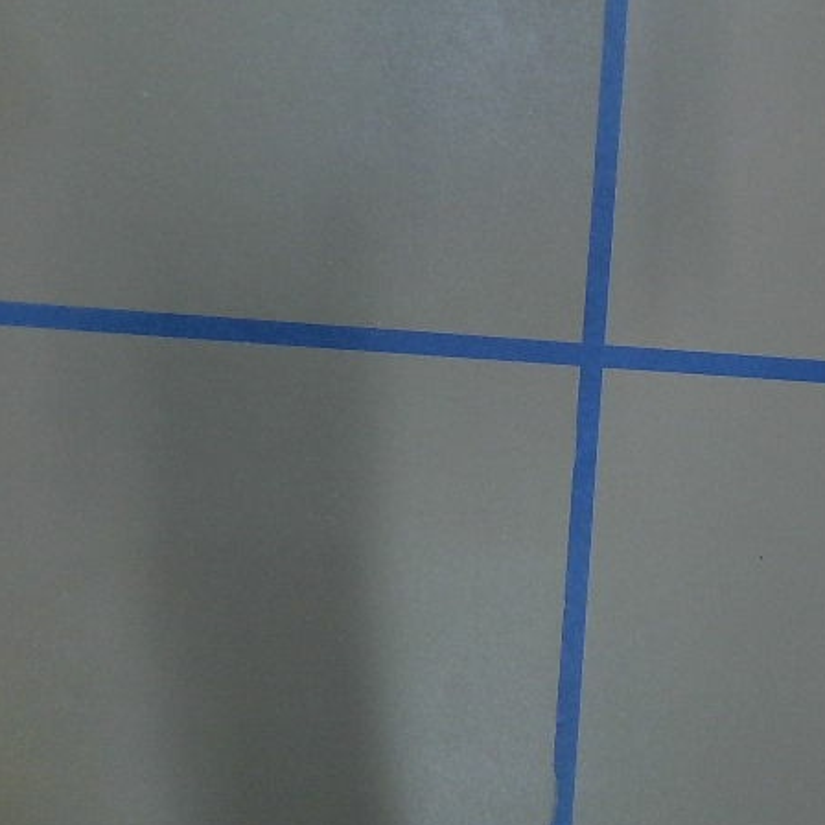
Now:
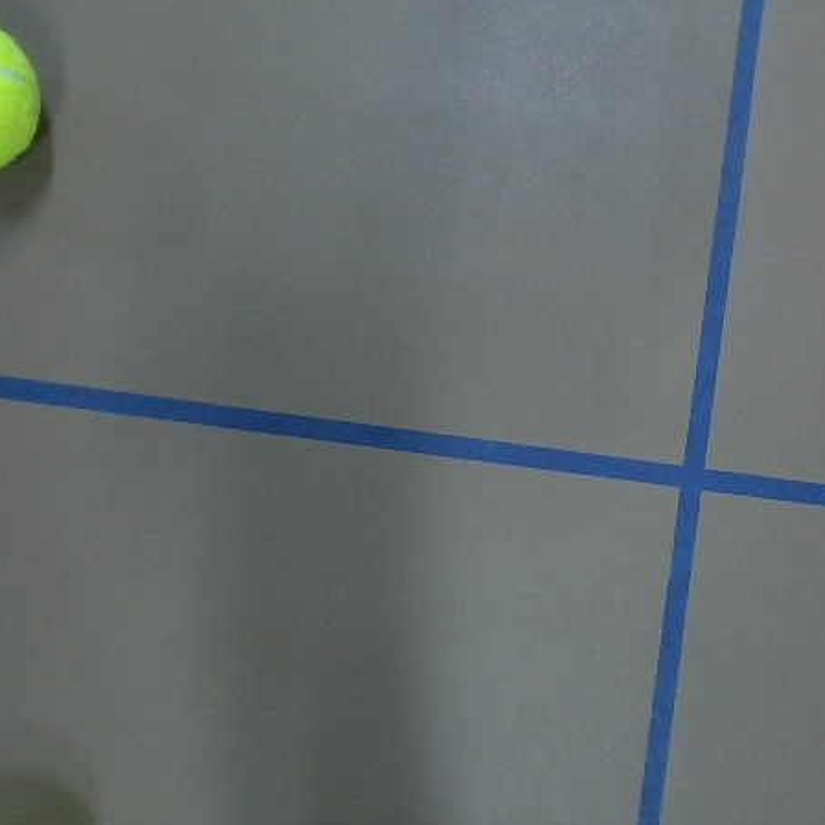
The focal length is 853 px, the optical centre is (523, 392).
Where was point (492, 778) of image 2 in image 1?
[402, 679]
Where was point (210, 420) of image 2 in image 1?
[73, 324]
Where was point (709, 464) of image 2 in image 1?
[609, 341]
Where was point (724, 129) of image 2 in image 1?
out of view
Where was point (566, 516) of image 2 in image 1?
[462, 403]
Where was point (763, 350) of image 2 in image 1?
[659, 216]
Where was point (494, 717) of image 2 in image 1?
[400, 617]
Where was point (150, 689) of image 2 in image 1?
[32, 612]
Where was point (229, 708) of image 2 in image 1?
[118, 626]
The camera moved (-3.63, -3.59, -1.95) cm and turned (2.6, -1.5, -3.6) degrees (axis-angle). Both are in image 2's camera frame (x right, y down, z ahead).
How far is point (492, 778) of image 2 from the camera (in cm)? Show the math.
Match in image 1: (402, 679)
Lens distortion: small
Without the rotation = (402, 679) rotated by (-2.6, 1.5, 3.6) degrees = (404, 714)
Disparity in x = 404 - 492 = -88 px
Pixels from centre = 404 - 523 = -119 px
Depth = (focal length * move right - pixels from centre * move ahead) / disparity = (853 * (-3.63) - (-119) * (-1.95)) / (-88) = (-3096.39 - 232.05) / (-88) = -3328.44 / (-88) = 37.8 cm
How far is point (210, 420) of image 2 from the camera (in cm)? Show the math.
Match in image 1: (73, 324)
Lens distortion: small
Without the rotation = (73, 324) rotated by (-2.6, 1.5, 3.6) degrees = (106, 337)
Disparity in x = 106 - 210 = -104 px
Pixels from centre = 106 - 523 = -417 px
Depth = (focal length * move right - pixels from centre * move ahead) / disparity = (853 * (-3.63) - (-417) * (-1.95)) / (-104) = (-3096.39 - 813.15) / (-104) = -3909.54 / (-104) = 37.6 cm
